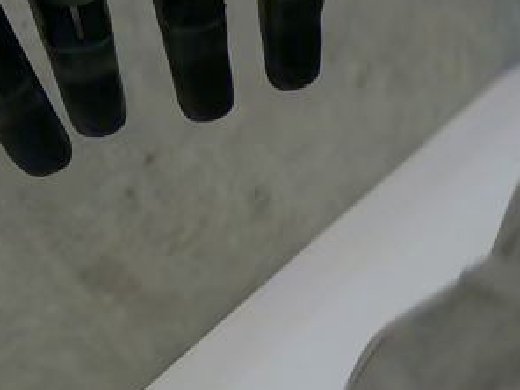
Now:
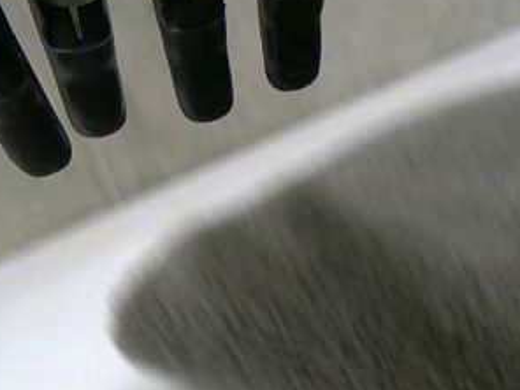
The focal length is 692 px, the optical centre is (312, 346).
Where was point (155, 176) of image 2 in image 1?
[173, 345]
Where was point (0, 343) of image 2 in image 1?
out of view
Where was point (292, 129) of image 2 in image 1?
[286, 264]
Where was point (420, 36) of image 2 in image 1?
[375, 147]
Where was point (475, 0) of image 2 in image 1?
[413, 102]
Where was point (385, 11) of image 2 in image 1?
[339, 135]
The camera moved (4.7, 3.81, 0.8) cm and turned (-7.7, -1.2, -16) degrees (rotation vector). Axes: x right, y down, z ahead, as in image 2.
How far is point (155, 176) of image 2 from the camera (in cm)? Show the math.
Same point in image 1: (173, 345)
Lens distortion: small
With the camera's turn undone = (173, 345) rotated by (7.7, 1.2, 16) degrees = (205, 216)
Disparity in x = 205 - 155 = 50 px
Pixels from centre = 205 - 312 = -107 px
Depth = (focal length × move right - pixels from centre × move ahead) / disparity = (692 × 4.7 - (-107) × 0.8) / 50 = (3252.4 - (-85.6)) / 50 = 3338 / 50 = 66.8 cm
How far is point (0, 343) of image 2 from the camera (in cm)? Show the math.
Same point in image 1: out of view, so can't triangulate
Depth by eye ≈ 43.8 cm
